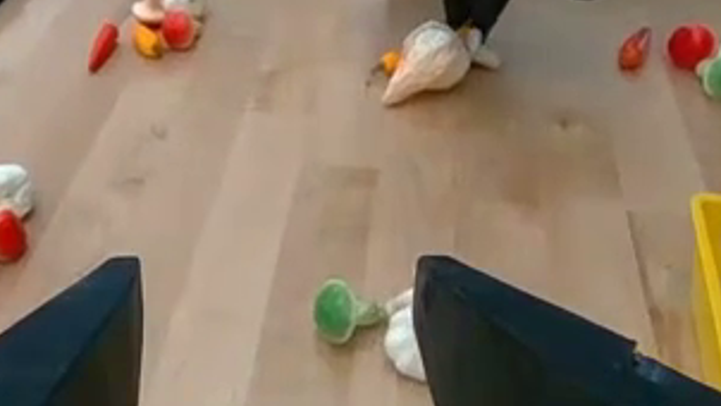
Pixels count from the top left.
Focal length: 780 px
Operator: What is the depth value of the pale bulb at (430, 63)?
[A] 532mm [B] 296mm [C] 165mm [D] 92mm
Robot: [A]
Operator: Of pixel (550, 77) and pixel (450, 197), which is a longer way from the camera?
[A] pixel (450, 197) [B] pixel (550, 77)
Robot: [B]
Operator: I need to know which of pixel (89, 94) and pixel (543, 275) is farther from the camera.
[A] pixel (543, 275) [B] pixel (89, 94)
Robot: [B]
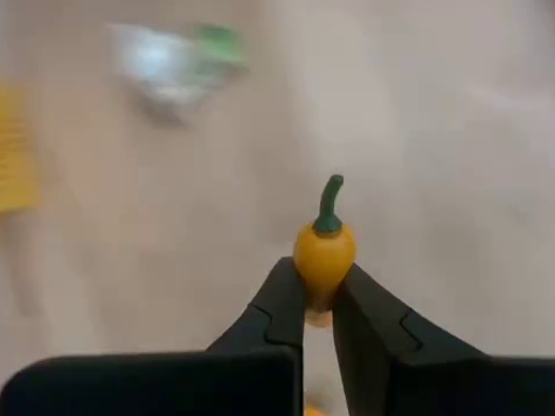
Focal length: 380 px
Operator: What is the depth value of the small yellow-orange pepper at (323, 247)?
[A] 87mm [B] 43mm
Robot: [A]
Operator: Of pixel (307, 157) and pixel (22, 356), which is a longer way from the camera?
[A] pixel (307, 157) [B] pixel (22, 356)
Robot: [B]
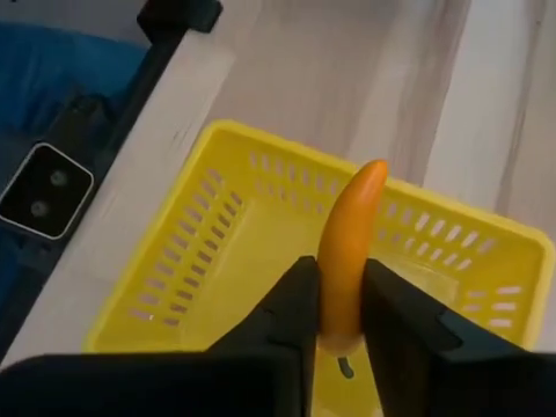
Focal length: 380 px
Operator: What is the depth value of pixel (399, 334)?
[A] 34mm [B] 73mm [C] 157mm
Robot: [B]
Operator: Of the orange carrot at (348, 243) and pixel (134, 322), which is a longer way from the camera?
[A] pixel (134, 322) [B] the orange carrot at (348, 243)
Robot: [A]
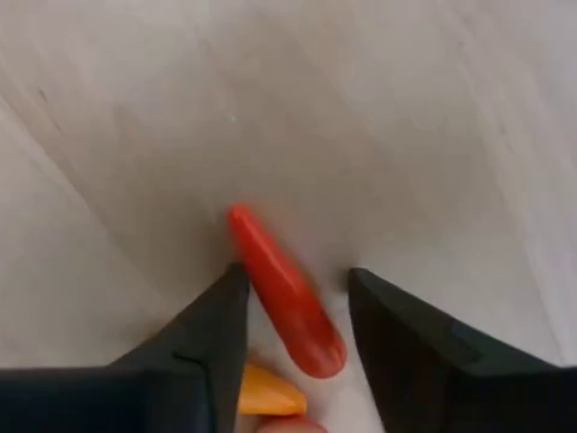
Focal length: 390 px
Operator: What is the depth value of the glossy red pepper at (284, 295)?
[A] 100mm [B] 30mm [C] 54mm
Robot: [A]
Operator: Of pixel (450, 227) and pixel (83, 75), which is a longer way from the camera?
[A] pixel (83, 75) [B] pixel (450, 227)
Robot: [B]
